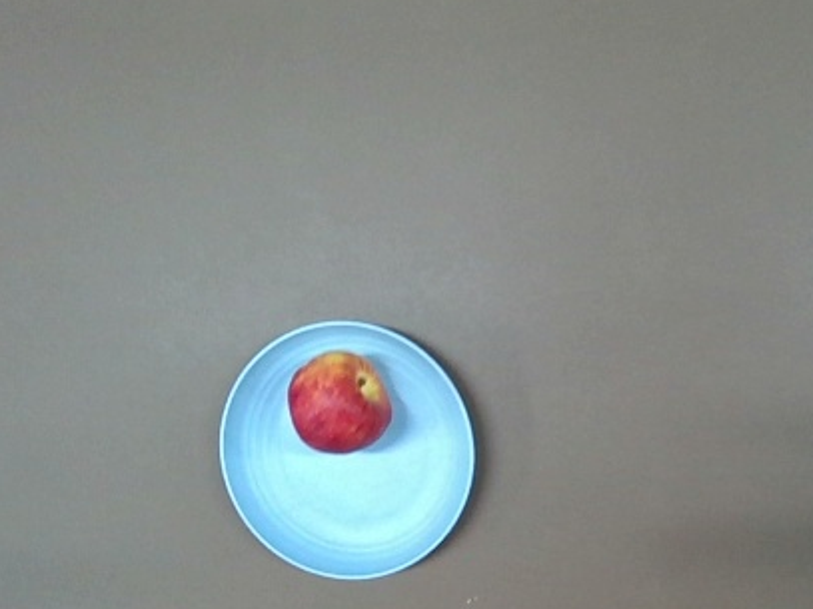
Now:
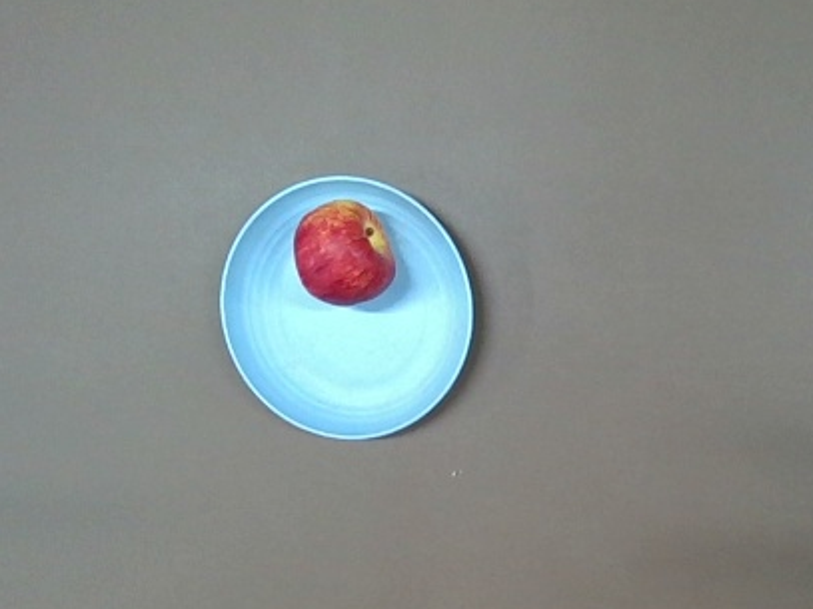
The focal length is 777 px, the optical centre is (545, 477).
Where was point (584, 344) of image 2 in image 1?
[587, 461]
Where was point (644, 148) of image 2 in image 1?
[628, 265]
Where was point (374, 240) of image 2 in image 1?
[367, 389]
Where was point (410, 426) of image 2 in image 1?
[420, 560]
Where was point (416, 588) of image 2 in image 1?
out of view
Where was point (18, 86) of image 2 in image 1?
[11, 262]
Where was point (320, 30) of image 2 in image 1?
[299, 182]
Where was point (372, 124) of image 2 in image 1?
[357, 266]
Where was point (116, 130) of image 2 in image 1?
[107, 294]
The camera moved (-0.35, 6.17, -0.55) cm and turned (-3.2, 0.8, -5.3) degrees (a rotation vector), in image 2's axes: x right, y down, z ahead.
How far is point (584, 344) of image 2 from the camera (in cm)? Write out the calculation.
Match in image 1: (587, 461)
Lens distortion: small
With the camera's turn undone = (587, 461) rotated by (3.2, -0.8, 5.3) degrees = (580, 421)
Shift in y = 421 − 344 = 77 px
Pixels from centre = 421 − 477 = -56 px
Depth = (focal length × move down − pixels from centre × move ahead) ÷ shift = (777 × 6.17 − (-56) × (-0.55)) ÷ 77 = (4794.09 − 30.8) ÷ 77 = 4763.29 ÷ 77 = 61.9 cm
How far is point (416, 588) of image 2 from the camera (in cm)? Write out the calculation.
Match in image 1: out of view, so can't triangulate
Depth by eye ≈ 66.9 cm
